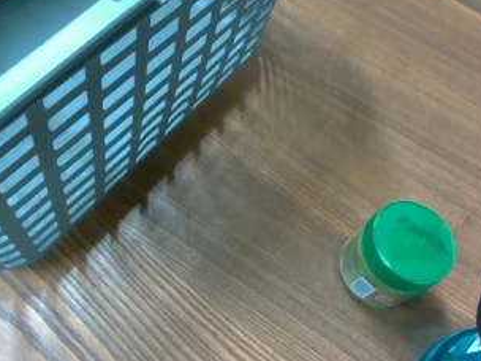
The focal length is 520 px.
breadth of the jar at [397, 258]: 64 mm
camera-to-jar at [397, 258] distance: 377 mm
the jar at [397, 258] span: 97 mm
